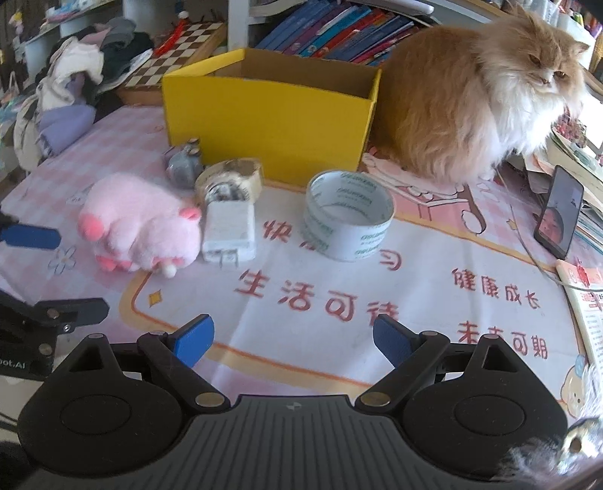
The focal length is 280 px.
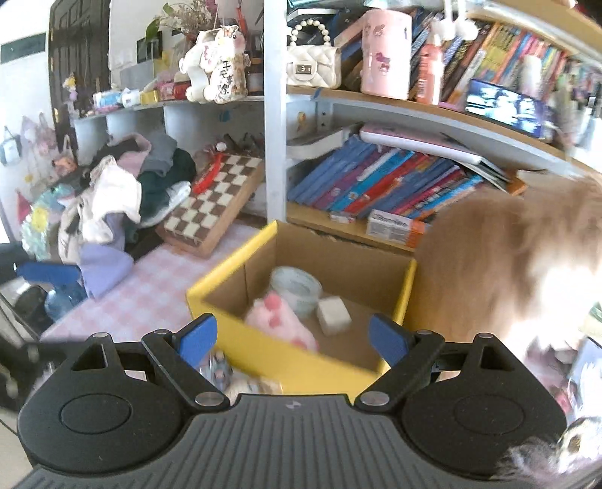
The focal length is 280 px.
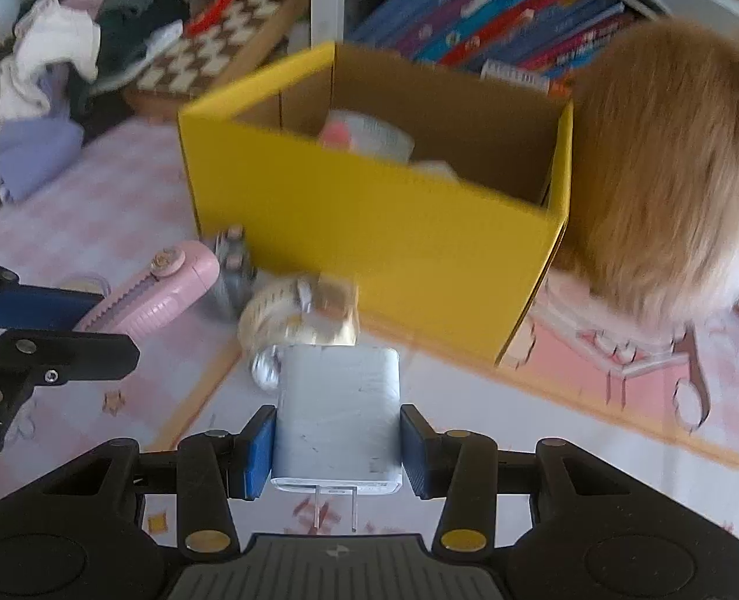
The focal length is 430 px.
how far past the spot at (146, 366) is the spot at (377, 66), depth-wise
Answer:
~128 millimetres
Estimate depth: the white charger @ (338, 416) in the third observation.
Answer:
~126 millimetres
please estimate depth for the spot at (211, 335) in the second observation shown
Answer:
~115 millimetres
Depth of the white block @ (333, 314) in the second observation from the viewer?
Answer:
~413 millimetres
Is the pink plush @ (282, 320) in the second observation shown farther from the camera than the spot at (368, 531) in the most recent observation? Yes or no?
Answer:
Yes
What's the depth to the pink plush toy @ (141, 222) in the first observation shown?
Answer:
~187 millimetres
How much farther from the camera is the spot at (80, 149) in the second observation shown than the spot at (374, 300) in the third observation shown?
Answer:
773 millimetres
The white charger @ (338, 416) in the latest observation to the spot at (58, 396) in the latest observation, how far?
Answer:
~219 millimetres
